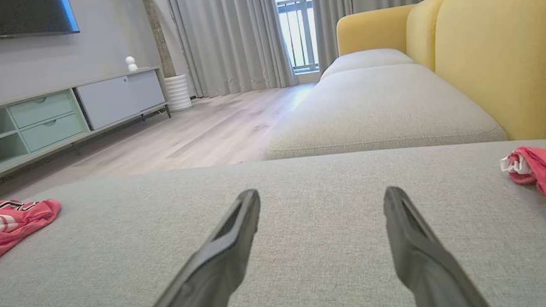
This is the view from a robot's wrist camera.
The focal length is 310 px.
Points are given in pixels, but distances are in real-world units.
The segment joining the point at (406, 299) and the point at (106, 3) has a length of 370.2 centimetres.
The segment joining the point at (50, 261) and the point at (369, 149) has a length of 55.1 centimetres.
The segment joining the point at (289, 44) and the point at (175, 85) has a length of 145.4 centimetres.
